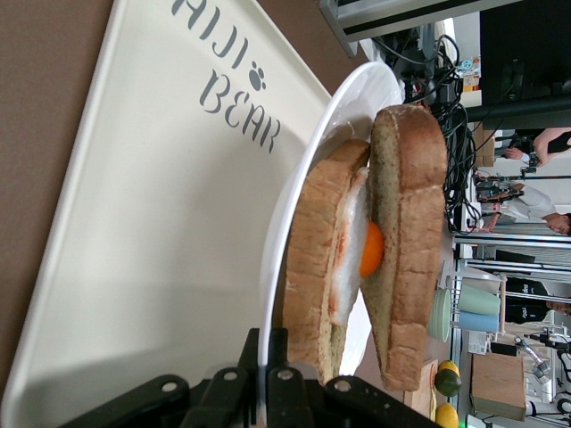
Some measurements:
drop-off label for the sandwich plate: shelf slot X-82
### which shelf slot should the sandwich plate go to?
slot X-82

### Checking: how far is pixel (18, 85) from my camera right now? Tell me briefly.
12.5 cm or so.

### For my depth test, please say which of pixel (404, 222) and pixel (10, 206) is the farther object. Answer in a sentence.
Pixel (404, 222) sits farther back.

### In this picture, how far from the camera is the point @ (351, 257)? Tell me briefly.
Maybe 16.9 cm.

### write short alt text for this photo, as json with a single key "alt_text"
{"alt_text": "a bread and fried egg sandwich on a white plate beside a cream tray, with a cluttered robot lab behind"}

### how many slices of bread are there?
two slices

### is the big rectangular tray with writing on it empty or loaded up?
the tray is empty.

